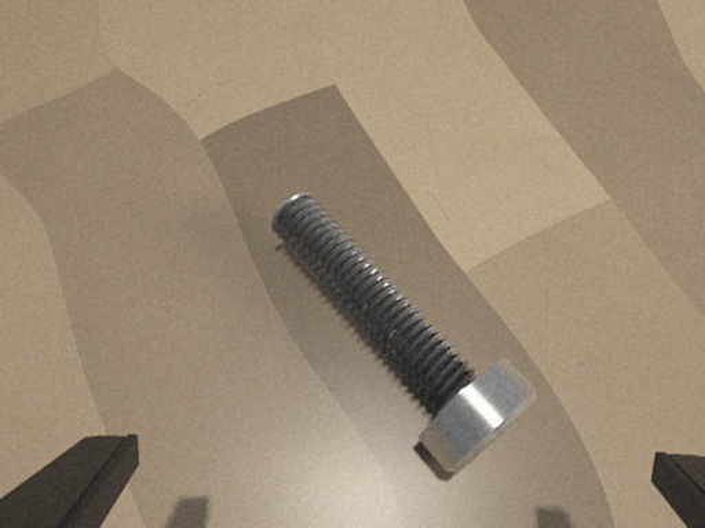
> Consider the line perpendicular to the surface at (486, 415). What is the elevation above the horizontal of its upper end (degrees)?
About 80 deg
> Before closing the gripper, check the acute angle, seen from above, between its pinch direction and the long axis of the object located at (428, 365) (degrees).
About 48 deg
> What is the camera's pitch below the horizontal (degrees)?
About 65 deg
